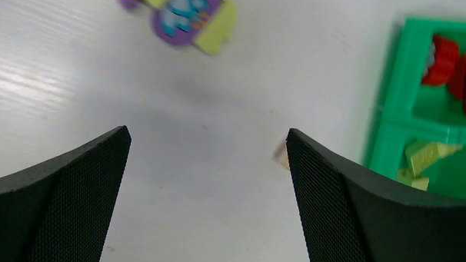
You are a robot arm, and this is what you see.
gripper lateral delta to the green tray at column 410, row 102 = Right by 9 in.
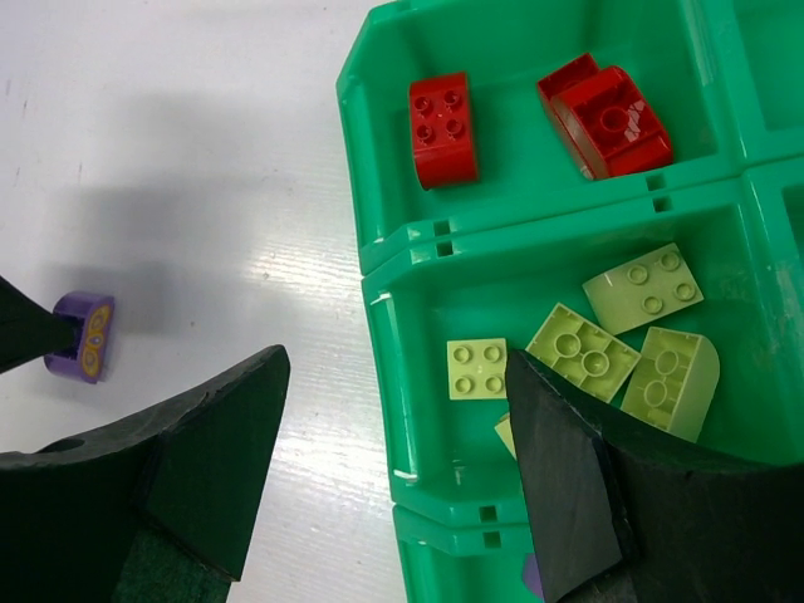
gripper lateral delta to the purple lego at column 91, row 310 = Left by 8 in.
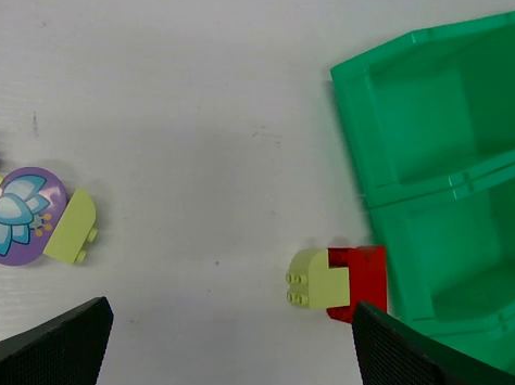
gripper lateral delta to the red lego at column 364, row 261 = Right by 4 in.
